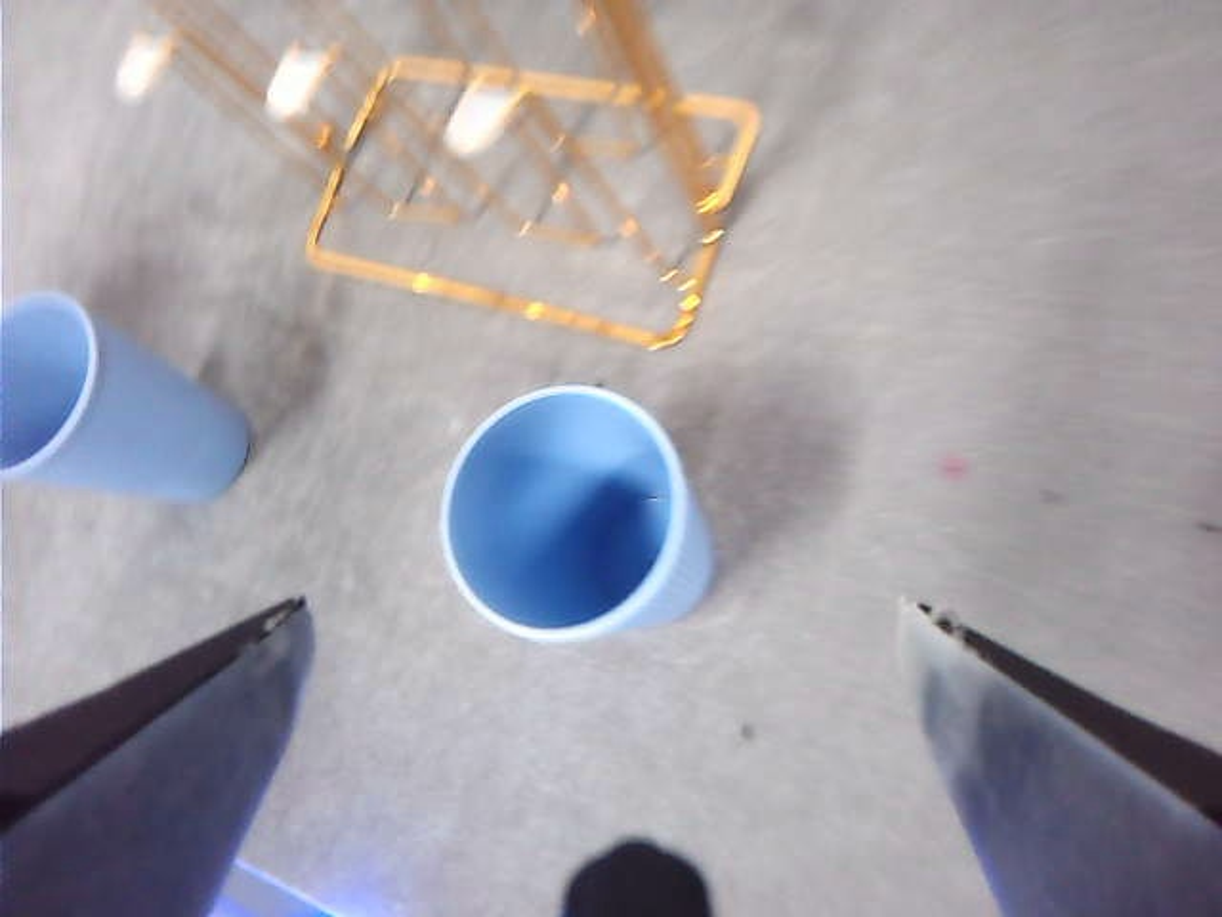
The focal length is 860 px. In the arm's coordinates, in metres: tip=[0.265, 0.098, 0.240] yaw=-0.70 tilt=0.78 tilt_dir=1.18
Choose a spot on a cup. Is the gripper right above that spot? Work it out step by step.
Cup: pixel (568, 514)
Going straight down, the gripper lands at: (785, 718)
Gap right in the image ~ -0.079 m
Gap up in the image ~ 0.077 m
Image right, in the arm's axes = (cos(yaw), sin(yaw)) = (cos(-0.70), sin(-0.70)) = (0.765, -0.644)
Image up, in the arm's axes = (-sin(yaw), cos(yaw)) = (0.644, 0.765)
Move = gap right * image right + gap up * image up = -0.079 * (0.765, -0.644) + 0.077 * (0.644, 0.765) = (-0.011, 0.110) m
New position = tip + move = (0.265, 0.098) + (-0.011, 0.110) = (0.254, 0.208) m
Length of the move = sqrt((-0.011)**2 + 0.110**2) = 0.111 m
Lined up (within 0.02 m)? 0.111 >= 0.02, so no
